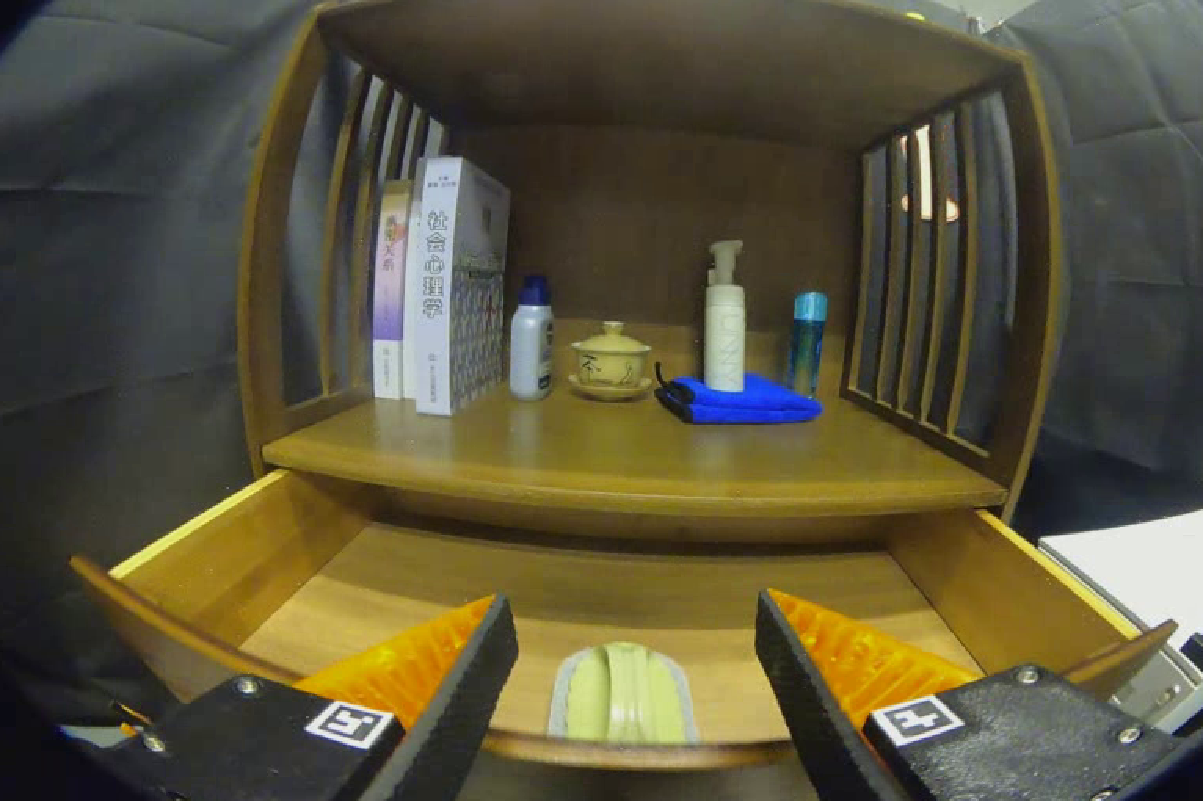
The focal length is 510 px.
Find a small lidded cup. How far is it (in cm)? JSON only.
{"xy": [610, 361], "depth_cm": 49.8}
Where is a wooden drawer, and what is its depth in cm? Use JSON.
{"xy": [242, 552], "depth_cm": 23.9}
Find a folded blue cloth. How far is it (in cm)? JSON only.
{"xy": [747, 402], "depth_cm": 46.2}
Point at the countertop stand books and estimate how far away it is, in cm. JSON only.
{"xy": [444, 286], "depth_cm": 39.6}
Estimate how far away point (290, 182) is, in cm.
28.1
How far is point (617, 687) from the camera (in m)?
0.213
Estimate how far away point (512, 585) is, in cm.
34.3
